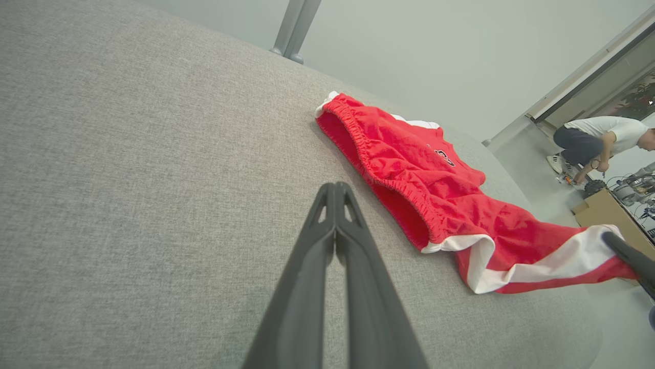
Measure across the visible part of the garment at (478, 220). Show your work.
Actual span ≈ 30.3 cm
Edge pixels: (323, 131), (585, 282)
Span in the image = √((585 − 323)² + (282 − 131)²) = 302 px
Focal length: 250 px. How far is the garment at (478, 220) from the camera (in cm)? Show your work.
Depth = focal length × actual span / span in the image = 250 × 30.3 / 302 = 25.1 cm
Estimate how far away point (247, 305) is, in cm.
15.7
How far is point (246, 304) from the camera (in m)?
0.157
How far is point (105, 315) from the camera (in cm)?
12.3
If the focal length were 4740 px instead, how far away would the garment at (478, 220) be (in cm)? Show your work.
Depth = focal length × actual span / span in the image = 4740 × 30.3 / 302 = 475.6 cm
